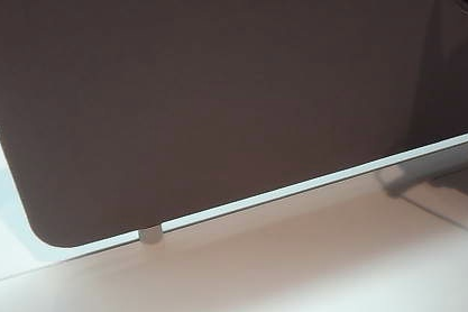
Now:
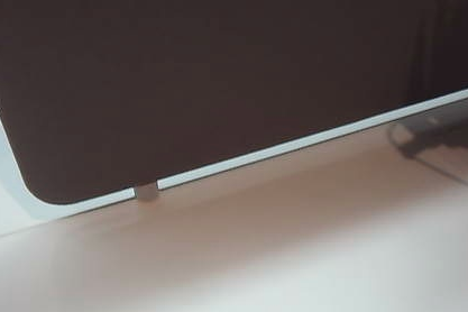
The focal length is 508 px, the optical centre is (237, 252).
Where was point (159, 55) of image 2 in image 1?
[164, 105]
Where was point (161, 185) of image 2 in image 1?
[164, 228]
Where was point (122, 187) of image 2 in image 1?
[126, 230]
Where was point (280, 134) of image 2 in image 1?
[280, 178]
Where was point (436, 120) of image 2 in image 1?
[427, 166]
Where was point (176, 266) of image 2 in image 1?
[178, 308]
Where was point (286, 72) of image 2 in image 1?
[286, 120]
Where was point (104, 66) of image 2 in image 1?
[111, 115]
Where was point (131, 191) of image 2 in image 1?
[136, 233]
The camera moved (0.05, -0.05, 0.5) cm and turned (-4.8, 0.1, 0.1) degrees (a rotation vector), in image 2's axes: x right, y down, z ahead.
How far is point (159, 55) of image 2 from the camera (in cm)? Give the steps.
Match in image 1: (164, 105)
Lens distortion: small
Corrected for the turn = (164, 105) rotated by (4.8, -0.1, -0.1) degrees = (161, 58)
Parallax in y = 58 - 55 = 3 px, too small to triangulate
Depth by eye ~ 39.3 cm
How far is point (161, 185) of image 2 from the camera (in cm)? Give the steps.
Match in image 1: (164, 228)
Lens distortion: small
Corrected for the turn = (164, 228) rotated by (4.8, -0.1, -0.1) degrees = (162, 185)
Parallax in x = 162 - 161 = 1 px, too small to triangulate
Depth by eye ~ 51.0 cm
